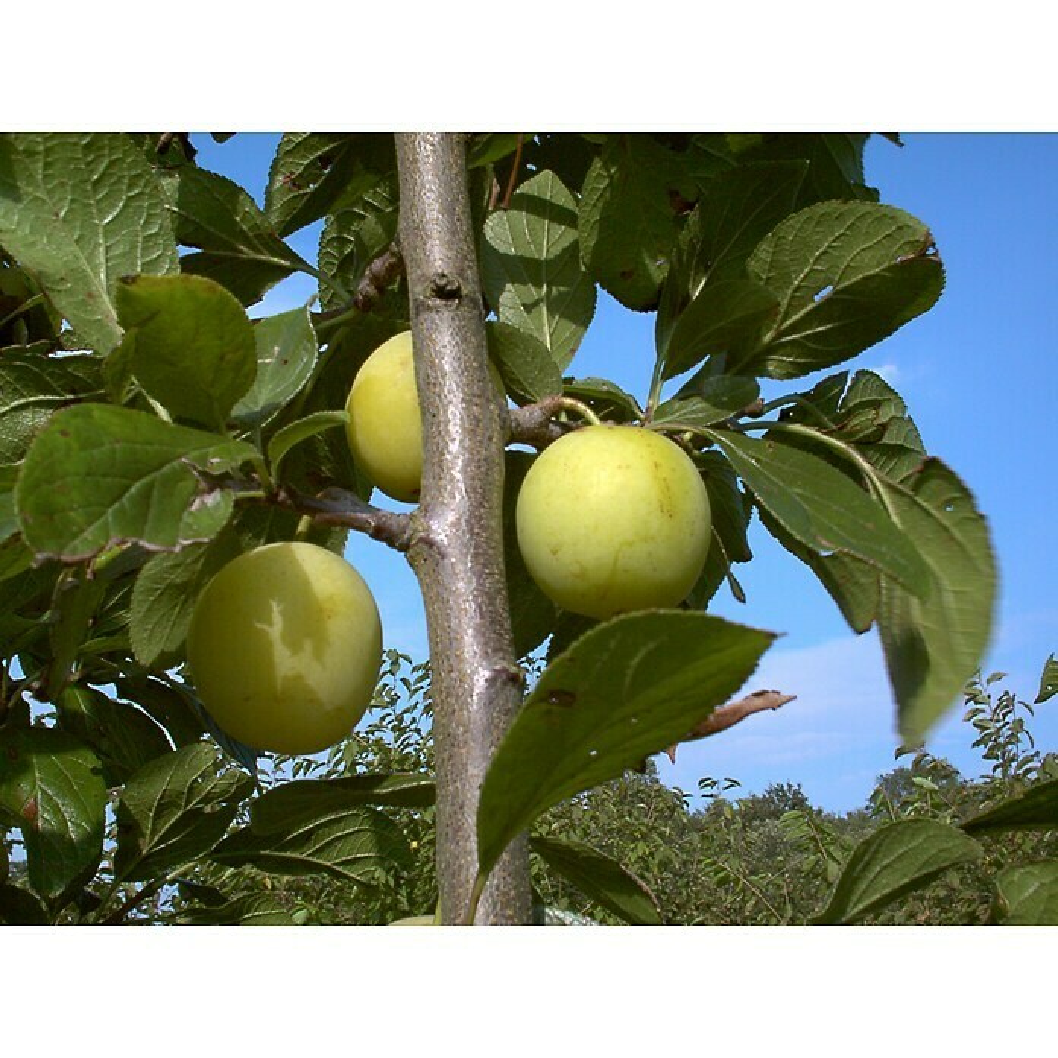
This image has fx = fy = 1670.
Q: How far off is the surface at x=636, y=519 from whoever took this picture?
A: 368 mm
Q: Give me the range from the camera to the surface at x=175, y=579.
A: 393 mm
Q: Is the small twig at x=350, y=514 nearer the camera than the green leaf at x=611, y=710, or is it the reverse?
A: the green leaf
